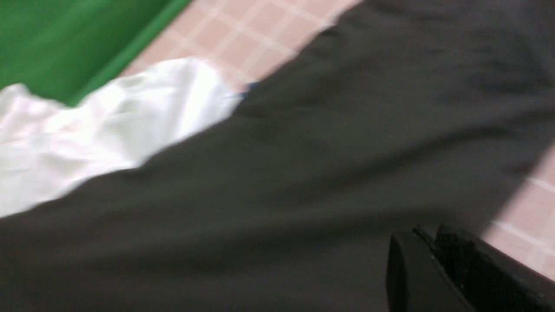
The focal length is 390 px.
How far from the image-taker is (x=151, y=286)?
278 mm

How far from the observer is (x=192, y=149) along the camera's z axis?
334 mm

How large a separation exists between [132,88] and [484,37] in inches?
12.32

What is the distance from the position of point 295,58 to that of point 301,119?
75mm

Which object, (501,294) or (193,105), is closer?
(501,294)

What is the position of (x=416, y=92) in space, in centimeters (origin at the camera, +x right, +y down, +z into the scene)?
(11.7, -5.8, 33.5)

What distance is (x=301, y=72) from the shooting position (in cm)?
36.7

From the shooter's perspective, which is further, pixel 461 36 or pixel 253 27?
pixel 253 27

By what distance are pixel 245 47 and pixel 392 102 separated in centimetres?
16.9

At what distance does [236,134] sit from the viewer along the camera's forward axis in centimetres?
34.2

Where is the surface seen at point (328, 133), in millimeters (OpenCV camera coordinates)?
(42, -23, 328)

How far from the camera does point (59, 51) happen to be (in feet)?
1.221

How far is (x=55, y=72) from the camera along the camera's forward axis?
377mm

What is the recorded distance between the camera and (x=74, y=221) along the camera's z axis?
29.1 centimetres

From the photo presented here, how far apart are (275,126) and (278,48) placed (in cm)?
10.6

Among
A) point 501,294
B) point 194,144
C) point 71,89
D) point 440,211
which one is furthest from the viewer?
point 71,89

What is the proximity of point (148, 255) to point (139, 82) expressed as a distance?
0.496 feet

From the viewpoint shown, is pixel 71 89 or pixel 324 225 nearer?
pixel 324 225

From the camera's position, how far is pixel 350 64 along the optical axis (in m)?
0.355

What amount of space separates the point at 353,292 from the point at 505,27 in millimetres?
269

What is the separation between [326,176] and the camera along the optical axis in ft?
1.037

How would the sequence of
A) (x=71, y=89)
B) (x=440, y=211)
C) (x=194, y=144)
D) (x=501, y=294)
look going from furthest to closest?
1. (x=71, y=89)
2. (x=194, y=144)
3. (x=440, y=211)
4. (x=501, y=294)

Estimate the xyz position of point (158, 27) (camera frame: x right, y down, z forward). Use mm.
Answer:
(-131, -145, 428)
